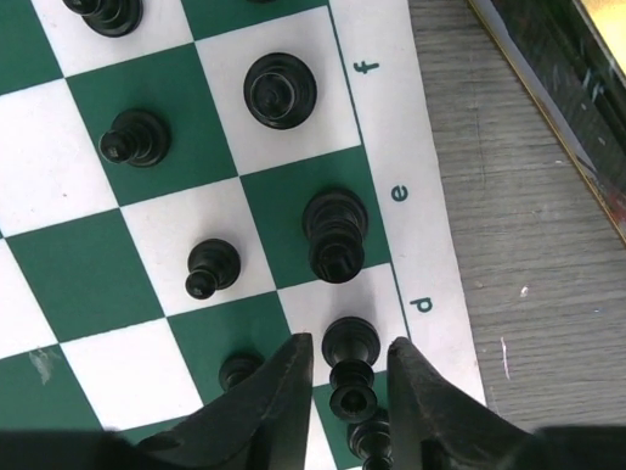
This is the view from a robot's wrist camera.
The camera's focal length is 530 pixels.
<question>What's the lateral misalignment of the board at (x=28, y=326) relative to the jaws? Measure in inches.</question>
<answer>Maybe 4.0in left.</answer>
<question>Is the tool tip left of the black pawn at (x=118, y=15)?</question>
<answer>No.</answer>
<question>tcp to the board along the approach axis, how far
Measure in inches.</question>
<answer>0.6in.</answer>
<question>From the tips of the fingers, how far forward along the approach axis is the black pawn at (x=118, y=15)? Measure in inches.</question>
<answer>Something like 2.1in.</answer>
